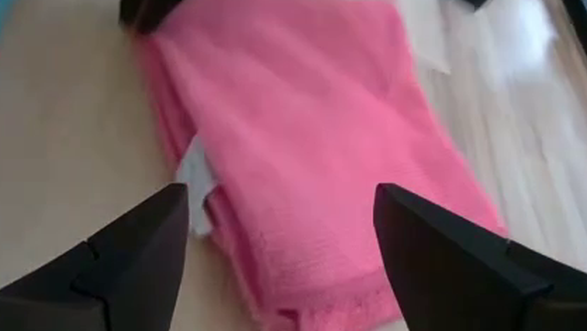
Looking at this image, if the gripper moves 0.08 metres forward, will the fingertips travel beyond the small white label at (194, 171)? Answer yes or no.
Yes.
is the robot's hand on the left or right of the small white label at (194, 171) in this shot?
Right.
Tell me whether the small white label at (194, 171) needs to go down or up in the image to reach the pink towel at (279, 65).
Up.
